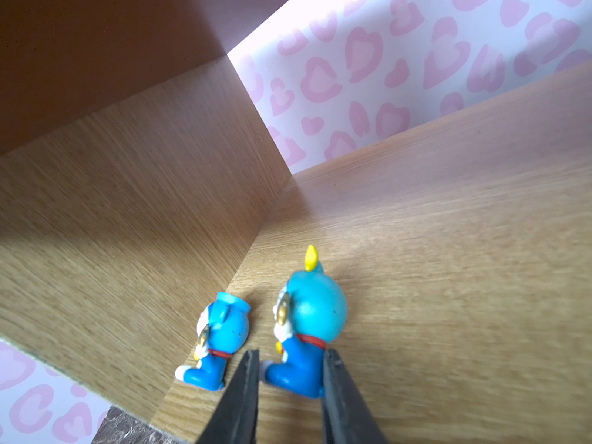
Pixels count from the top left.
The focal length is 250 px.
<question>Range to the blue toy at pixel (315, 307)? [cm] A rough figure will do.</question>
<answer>10 centimeters</answer>
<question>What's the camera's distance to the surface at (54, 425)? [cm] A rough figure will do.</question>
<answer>40 centimeters</answer>
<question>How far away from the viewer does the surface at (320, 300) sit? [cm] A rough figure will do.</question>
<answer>10 centimeters</answer>
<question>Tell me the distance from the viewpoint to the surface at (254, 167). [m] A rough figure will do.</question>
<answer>0.26 meters</answer>
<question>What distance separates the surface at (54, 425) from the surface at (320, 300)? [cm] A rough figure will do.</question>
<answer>58 centimeters</answer>
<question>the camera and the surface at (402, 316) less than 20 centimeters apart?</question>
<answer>yes</answer>
